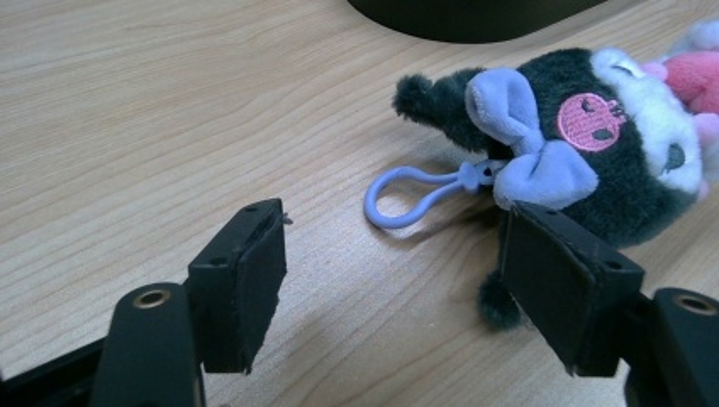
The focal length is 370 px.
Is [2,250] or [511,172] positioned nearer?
[511,172]

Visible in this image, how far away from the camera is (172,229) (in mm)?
139

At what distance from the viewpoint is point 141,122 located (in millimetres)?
170

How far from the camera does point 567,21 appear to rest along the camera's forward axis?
0.760ft

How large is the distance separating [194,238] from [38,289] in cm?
5.2

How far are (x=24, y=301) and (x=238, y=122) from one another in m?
0.10

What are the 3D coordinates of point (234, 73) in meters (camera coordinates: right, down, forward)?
(-0.065, -0.068, 0.192)

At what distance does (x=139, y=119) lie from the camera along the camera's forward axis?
17.1 cm

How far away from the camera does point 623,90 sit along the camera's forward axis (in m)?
0.12

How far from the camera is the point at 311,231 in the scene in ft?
0.46

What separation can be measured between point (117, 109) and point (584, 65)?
0.644 ft

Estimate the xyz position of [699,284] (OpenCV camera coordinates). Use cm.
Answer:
(12.4, 2.9, 13.3)

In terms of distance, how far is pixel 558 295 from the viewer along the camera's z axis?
0.245 feet

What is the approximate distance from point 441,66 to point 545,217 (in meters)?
0.14

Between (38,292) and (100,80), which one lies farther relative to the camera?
(100,80)

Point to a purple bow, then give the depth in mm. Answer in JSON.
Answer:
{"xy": [546, 178], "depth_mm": 108}

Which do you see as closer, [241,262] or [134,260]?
[241,262]

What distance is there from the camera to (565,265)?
0.238 feet
